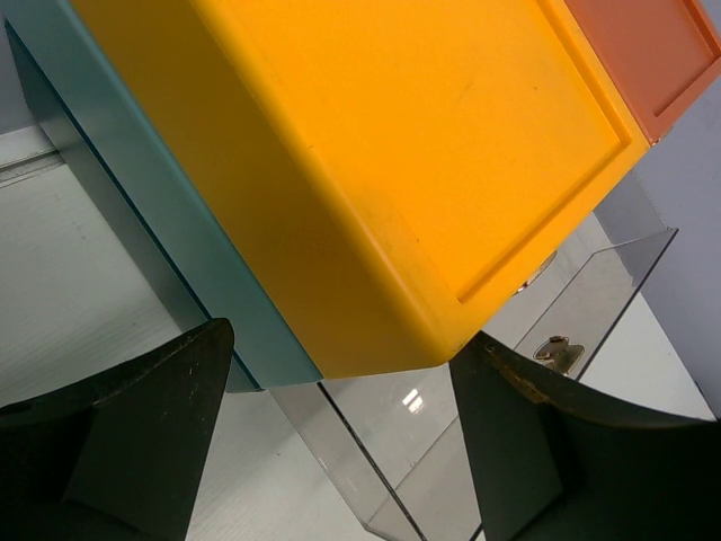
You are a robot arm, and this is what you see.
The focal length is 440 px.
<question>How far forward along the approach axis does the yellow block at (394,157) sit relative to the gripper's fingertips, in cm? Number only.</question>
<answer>2.4</answer>
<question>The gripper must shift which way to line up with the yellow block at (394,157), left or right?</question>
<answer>right</answer>
